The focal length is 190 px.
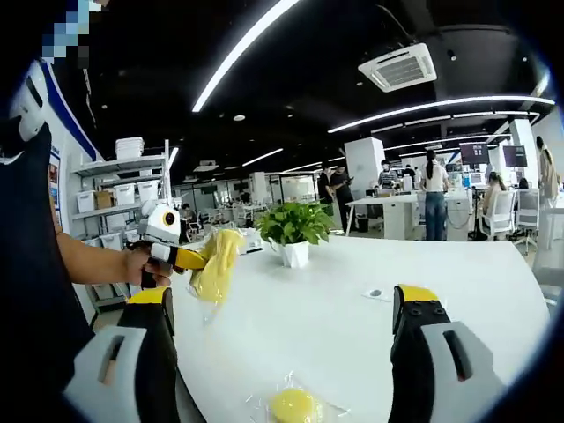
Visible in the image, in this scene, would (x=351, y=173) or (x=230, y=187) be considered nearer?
(x=351, y=173)

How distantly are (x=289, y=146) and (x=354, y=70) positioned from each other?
3413 millimetres

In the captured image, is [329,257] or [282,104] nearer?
[329,257]

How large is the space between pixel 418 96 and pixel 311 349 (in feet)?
13.587

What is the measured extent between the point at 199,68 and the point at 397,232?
3.885 m

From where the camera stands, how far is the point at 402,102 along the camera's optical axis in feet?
8.945

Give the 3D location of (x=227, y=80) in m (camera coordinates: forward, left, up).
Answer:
(2.169, 0.814, 1.877)

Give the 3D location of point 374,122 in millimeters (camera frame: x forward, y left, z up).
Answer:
(4044, -2376, 2226)

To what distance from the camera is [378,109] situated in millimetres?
3199

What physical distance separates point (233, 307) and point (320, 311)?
296mm

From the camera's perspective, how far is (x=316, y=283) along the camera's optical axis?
0.687 m

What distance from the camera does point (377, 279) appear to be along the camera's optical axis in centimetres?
61.3

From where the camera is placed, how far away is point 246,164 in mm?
5960

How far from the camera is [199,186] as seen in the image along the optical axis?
18.701ft

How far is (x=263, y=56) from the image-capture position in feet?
5.799

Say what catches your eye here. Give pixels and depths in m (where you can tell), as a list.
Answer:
- small round fitting (377,293): 0.524 m
- clear bag (293,405)
- potted green plant (293,231): 0.782 m
- white table (352,307): 0.489 m

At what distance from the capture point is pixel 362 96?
2758 millimetres

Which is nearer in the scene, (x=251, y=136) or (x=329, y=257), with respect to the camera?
(x=329, y=257)
